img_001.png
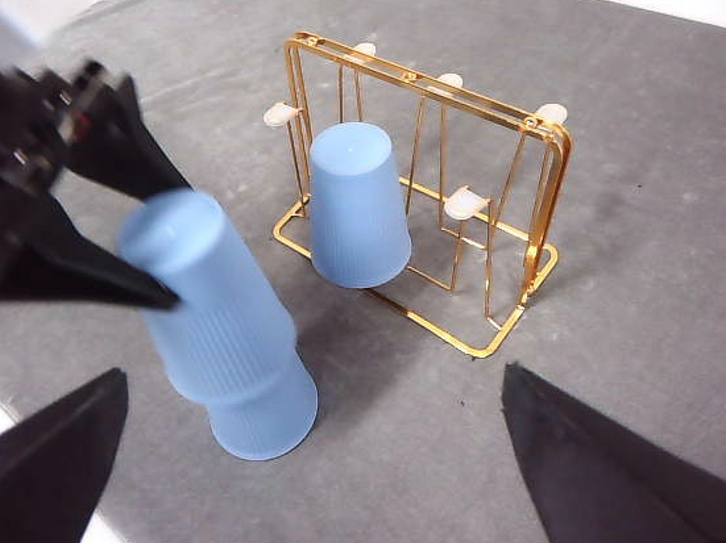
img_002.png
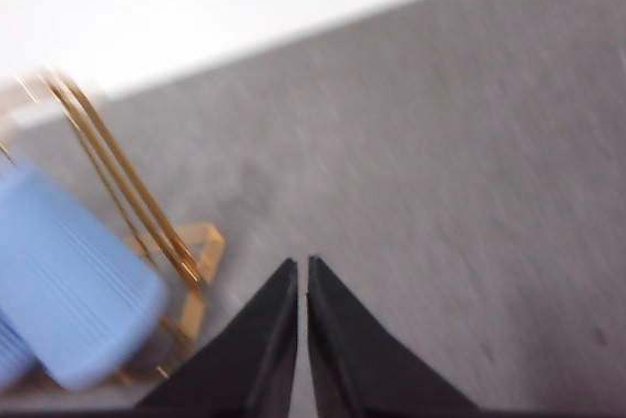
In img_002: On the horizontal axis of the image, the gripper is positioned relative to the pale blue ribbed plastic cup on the right.
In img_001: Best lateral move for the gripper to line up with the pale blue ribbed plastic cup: left.
